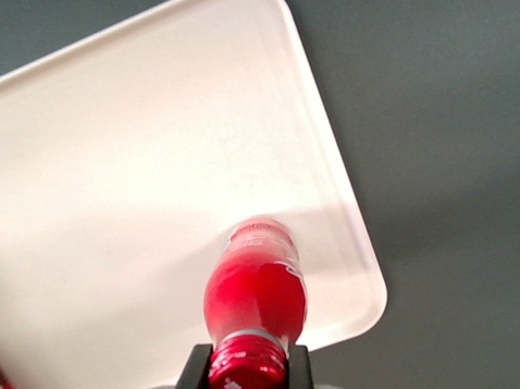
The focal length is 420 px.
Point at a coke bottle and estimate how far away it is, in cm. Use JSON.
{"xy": [254, 296], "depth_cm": 16.9}
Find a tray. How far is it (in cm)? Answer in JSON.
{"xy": [82, 180], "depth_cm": 29.7}
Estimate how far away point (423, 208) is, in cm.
29.9
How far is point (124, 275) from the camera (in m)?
0.315
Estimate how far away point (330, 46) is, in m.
0.272
